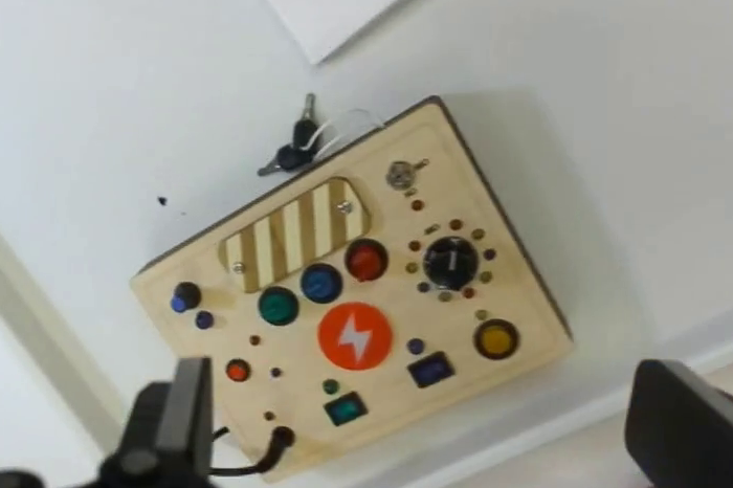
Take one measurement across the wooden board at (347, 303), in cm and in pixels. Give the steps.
True size: about 15.0 cm
Endpoints: (282, 186), (414, 422)
Size in the image = sqrt((414 - 282)^2 + (422 - 186)^2) = 270 px
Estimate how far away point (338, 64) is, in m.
0.400
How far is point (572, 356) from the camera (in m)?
0.426
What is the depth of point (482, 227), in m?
0.383
